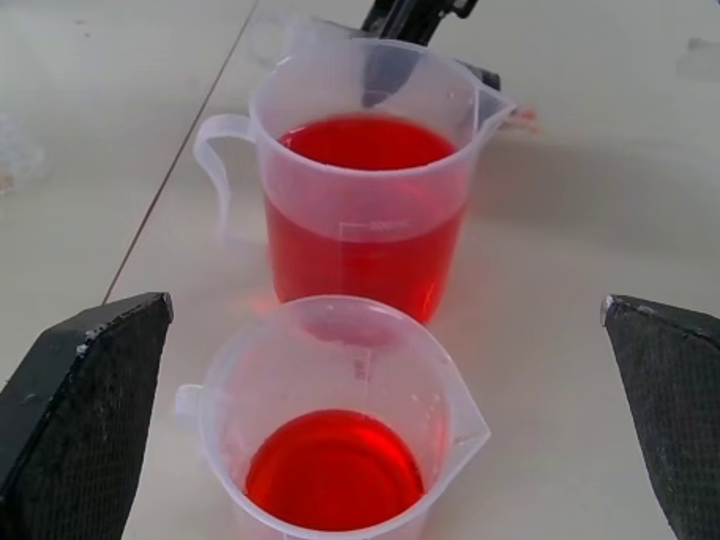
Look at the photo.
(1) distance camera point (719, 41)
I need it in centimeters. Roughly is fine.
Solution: It's roughly 50 centimeters from the lens.
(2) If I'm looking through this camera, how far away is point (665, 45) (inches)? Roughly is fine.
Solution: About 19 inches.
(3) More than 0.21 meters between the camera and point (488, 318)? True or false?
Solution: true
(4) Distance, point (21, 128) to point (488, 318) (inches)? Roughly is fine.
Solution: Looks like 12 inches.
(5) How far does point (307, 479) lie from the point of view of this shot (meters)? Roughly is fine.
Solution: 0.23 meters or so.
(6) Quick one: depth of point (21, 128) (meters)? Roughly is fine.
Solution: Approximately 0.38 meters.
